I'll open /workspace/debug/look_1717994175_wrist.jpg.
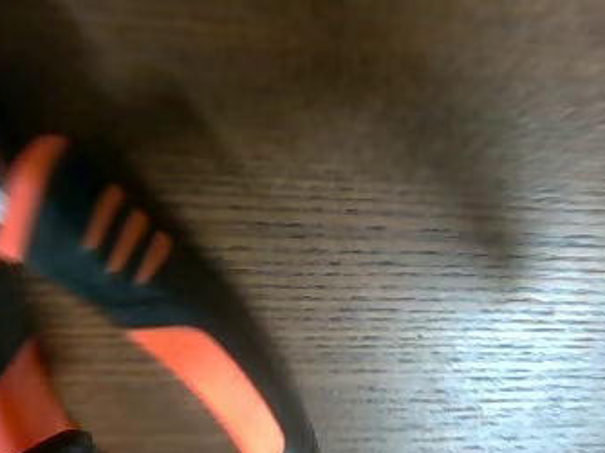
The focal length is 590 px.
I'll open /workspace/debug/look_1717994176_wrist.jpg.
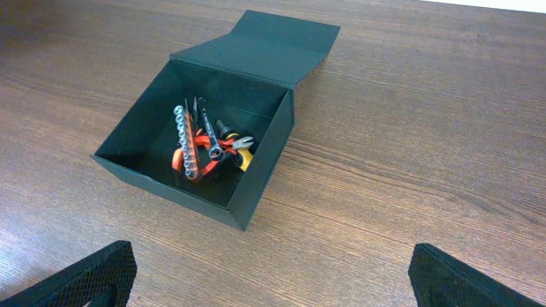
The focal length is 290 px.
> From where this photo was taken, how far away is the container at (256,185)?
0.360 m
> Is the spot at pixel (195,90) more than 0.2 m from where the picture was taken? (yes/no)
Yes
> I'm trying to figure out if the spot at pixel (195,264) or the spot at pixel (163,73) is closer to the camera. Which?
The spot at pixel (195,264)
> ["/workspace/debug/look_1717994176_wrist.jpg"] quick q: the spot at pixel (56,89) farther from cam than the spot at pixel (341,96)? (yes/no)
Yes
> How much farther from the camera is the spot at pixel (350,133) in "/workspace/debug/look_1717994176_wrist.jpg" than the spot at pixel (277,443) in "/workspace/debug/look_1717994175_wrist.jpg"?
0.325 m
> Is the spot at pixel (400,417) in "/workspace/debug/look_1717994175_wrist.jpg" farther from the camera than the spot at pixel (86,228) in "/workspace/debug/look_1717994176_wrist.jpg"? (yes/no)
No
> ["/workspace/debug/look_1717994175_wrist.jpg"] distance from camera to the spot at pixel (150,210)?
0.105 m
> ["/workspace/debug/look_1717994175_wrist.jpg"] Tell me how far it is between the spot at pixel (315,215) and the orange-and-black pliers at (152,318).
0.033 m
